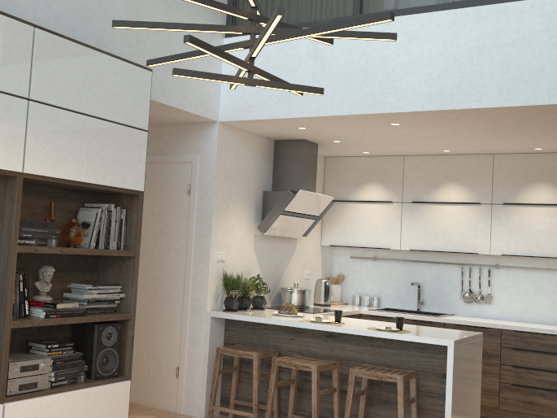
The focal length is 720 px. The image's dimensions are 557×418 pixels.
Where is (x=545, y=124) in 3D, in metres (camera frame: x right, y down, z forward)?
(1.92, -0.62, 5.35)

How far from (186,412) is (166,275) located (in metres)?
1.13

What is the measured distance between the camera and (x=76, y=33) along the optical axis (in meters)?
4.46

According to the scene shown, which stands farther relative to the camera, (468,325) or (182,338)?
(468,325)

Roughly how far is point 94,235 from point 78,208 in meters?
0.28

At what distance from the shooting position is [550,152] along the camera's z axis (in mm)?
6664

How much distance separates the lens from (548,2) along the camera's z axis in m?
4.75

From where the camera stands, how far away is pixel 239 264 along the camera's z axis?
6245 millimetres

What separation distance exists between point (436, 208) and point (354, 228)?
870 mm

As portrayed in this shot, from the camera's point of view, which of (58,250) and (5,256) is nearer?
(5,256)

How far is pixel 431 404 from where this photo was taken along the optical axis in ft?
16.8

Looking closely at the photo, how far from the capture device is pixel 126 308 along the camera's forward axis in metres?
4.53

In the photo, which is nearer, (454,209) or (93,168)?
(93,168)

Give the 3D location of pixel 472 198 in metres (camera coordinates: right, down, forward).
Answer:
(1.82, -0.10, 6.97)

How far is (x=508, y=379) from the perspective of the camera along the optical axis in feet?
21.1

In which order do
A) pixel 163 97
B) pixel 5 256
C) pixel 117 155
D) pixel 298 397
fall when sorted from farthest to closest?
pixel 298 397, pixel 163 97, pixel 117 155, pixel 5 256

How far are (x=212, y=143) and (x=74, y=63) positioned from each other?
205 cm

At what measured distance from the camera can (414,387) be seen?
5075 millimetres

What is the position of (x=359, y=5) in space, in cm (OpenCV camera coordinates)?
(60, -152, 541)

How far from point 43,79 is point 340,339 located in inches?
116

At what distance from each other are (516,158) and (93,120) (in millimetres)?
4215

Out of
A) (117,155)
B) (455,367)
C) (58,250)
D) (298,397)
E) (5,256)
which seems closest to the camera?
(5,256)

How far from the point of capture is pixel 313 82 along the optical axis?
5515 millimetres
